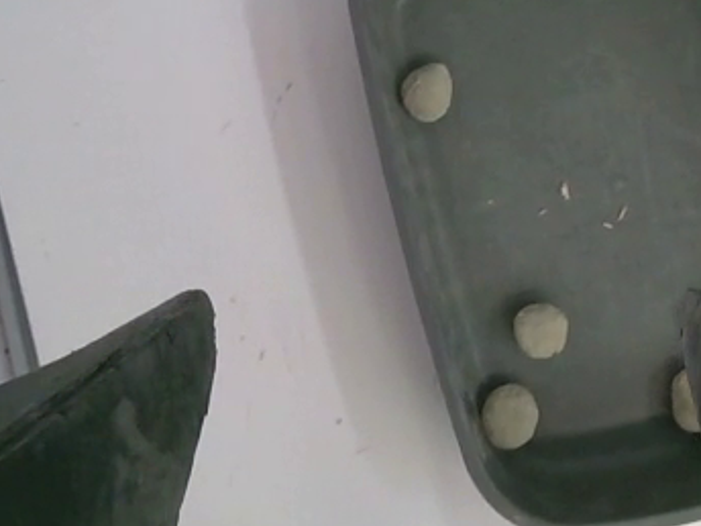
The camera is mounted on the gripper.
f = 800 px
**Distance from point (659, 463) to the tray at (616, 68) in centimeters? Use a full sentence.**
As the crow flies, the tray at (616, 68) to point (659, 463) is 23.2 cm.

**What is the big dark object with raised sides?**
It looks like a dark grey-green tray.

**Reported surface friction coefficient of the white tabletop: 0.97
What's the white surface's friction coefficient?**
It's given as 0.97.

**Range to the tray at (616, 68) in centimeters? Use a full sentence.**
By my estimate, the tray at (616, 68) is 45.0 cm from the camera.

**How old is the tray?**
I can't tell the tray's age from the photo.

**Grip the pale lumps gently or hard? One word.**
Gently

